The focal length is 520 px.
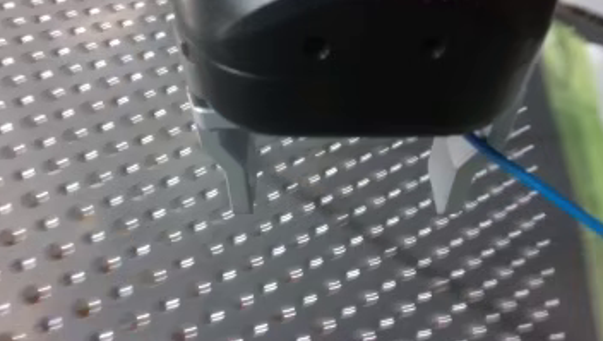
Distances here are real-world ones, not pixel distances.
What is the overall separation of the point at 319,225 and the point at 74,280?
0.389 ft

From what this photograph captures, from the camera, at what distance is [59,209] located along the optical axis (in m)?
0.232

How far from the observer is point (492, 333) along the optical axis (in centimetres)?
26.5

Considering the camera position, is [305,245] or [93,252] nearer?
[93,252]

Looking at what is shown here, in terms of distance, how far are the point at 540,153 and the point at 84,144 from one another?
298 millimetres

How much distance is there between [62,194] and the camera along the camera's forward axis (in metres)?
0.237

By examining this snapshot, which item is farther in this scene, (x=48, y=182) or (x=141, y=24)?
(x=141, y=24)

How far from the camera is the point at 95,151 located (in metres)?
0.255

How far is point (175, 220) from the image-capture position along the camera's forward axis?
9.73 inches

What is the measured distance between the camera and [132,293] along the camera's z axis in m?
0.220

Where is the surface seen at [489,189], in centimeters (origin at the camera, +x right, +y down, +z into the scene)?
(11.9, 1.2, 33.0)

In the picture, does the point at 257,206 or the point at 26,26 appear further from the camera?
the point at 26,26

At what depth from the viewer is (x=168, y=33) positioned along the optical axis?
322 mm

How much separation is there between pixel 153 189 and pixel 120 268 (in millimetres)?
44

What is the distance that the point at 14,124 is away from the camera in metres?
0.251

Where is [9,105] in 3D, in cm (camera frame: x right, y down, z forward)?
(-14.2, -3.2, 25.6)

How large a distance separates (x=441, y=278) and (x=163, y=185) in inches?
5.99

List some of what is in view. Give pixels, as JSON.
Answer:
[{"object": "blue cable", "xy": [571, 206]}]
